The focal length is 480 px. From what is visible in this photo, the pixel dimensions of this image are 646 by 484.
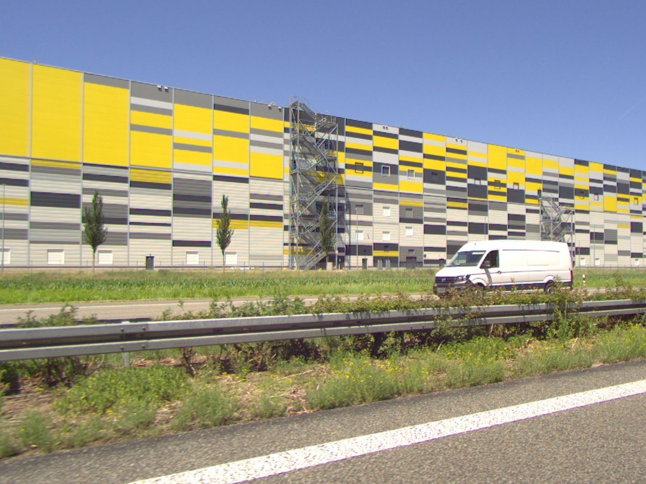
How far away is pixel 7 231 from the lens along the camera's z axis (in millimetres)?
65774

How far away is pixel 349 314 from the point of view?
664cm

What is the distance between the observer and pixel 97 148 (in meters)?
71.5

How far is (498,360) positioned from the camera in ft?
19.8

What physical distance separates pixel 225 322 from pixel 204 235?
2956 inches

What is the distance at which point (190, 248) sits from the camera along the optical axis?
255ft

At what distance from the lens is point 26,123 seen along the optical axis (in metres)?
67.4

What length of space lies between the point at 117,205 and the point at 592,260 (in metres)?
66.4

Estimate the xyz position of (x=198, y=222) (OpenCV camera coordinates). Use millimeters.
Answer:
(-20318, -2973, 78261)

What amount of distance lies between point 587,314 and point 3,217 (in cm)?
7439

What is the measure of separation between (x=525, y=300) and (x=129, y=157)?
244ft

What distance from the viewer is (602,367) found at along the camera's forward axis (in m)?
6.22

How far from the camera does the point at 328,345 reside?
6.74 m

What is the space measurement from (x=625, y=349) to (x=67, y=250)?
74.3 metres

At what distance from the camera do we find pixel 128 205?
73219 millimetres

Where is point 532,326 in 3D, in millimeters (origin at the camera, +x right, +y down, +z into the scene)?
(3867, 1495, 8750)

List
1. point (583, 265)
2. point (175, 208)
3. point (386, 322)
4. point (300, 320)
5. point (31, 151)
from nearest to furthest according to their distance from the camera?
1. point (300, 320)
2. point (386, 322)
3. point (583, 265)
4. point (31, 151)
5. point (175, 208)

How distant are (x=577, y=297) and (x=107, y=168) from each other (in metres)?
73.9

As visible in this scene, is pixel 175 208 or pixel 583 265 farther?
pixel 175 208

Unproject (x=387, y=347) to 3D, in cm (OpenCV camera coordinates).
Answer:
(91, 143, 667)

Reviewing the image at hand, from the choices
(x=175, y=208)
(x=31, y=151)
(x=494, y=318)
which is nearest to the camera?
(x=494, y=318)

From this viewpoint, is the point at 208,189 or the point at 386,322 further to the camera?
the point at 208,189

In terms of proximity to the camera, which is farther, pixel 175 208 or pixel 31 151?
pixel 175 208
